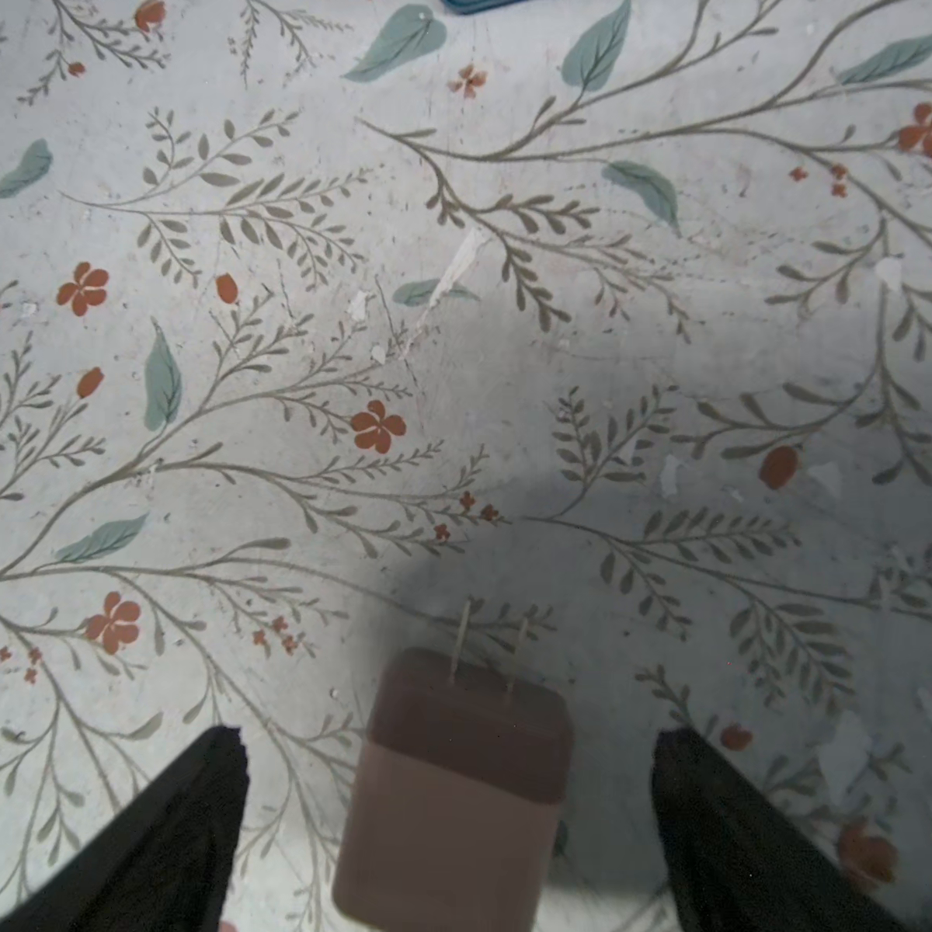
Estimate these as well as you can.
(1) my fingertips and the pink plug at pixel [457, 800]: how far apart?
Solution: It measures 0.6in.
